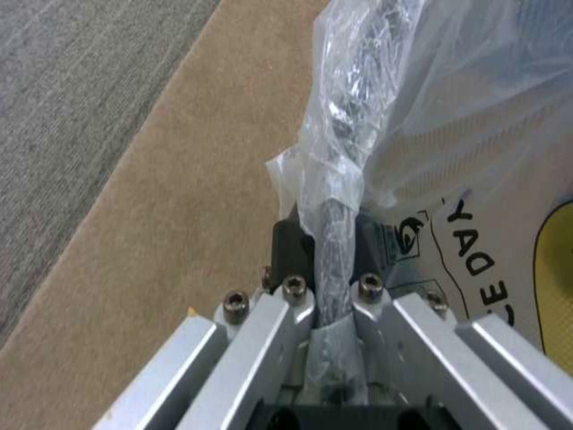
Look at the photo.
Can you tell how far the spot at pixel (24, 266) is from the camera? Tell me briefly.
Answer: It's about 14.9 in away.
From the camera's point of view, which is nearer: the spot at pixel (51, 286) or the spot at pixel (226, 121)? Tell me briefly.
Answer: Pretty sure it's the spot at pixel (51, 286).
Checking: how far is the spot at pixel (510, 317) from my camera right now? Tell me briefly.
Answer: Depth: 8.4 in.
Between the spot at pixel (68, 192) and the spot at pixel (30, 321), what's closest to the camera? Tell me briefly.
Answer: Going with the spot at pixel (30, 321).
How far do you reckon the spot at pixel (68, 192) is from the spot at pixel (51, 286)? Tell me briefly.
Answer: Approximately 4.3 in.
